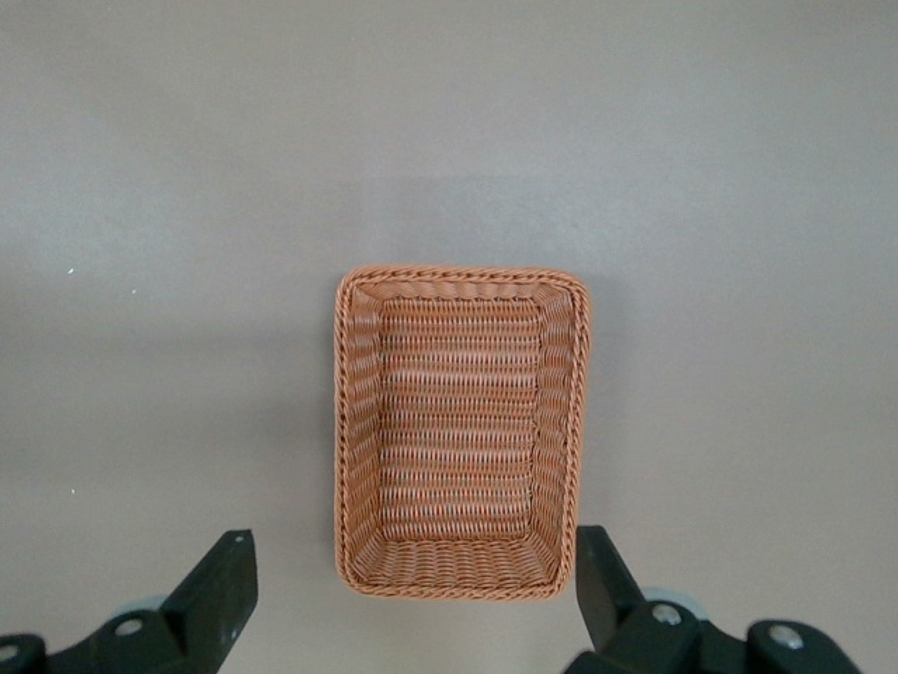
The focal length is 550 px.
The lateral shift required before the jaws line up with the basket located at (456, 435) is 19 mm to the right.
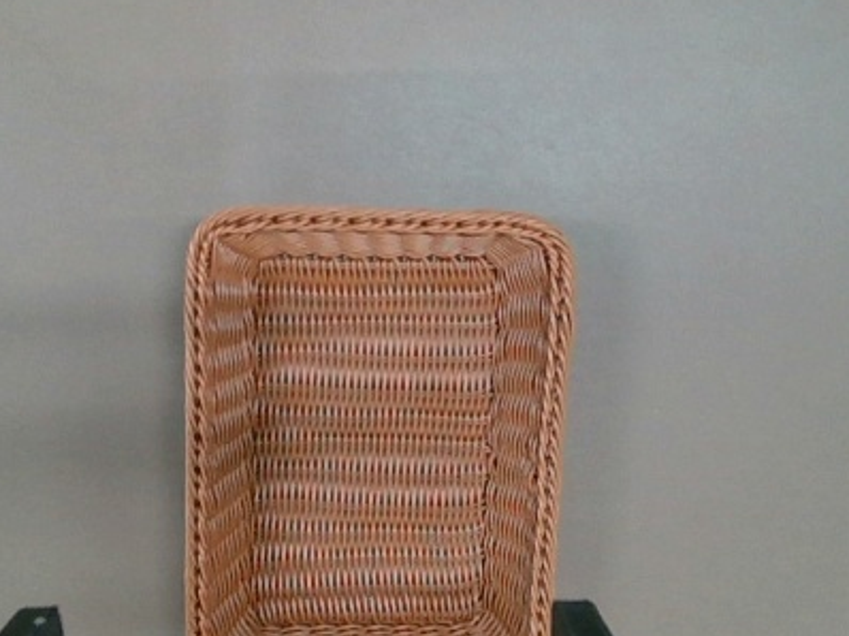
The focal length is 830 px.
The lateral shift required before the jaws line up with the basket located at (376, 466) is 24 mm to the right.
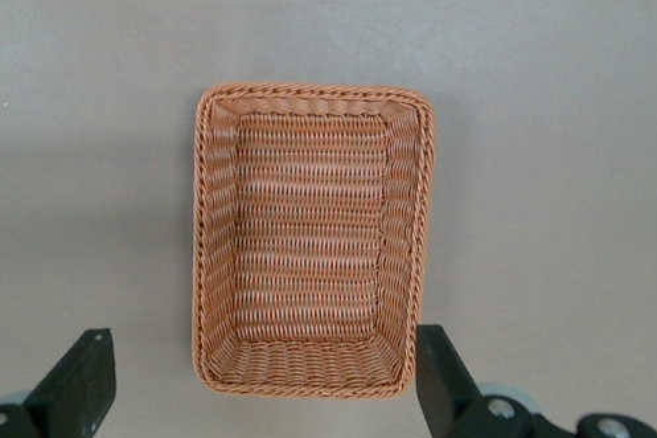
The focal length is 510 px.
The lateral shift required before the jaws line up with the basket located at (312, 238) is 30 mm to the right.
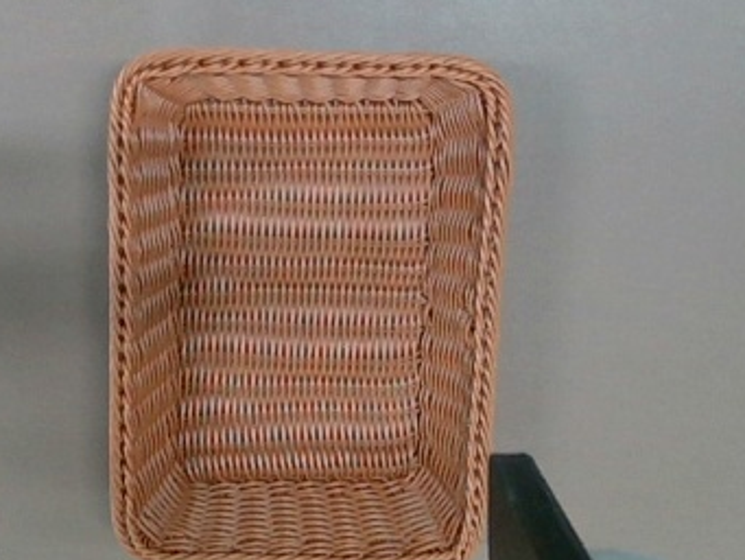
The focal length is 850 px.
The lateral shift required before the jaws line up with the basket located at (140, 289) is 85 mm to the left.
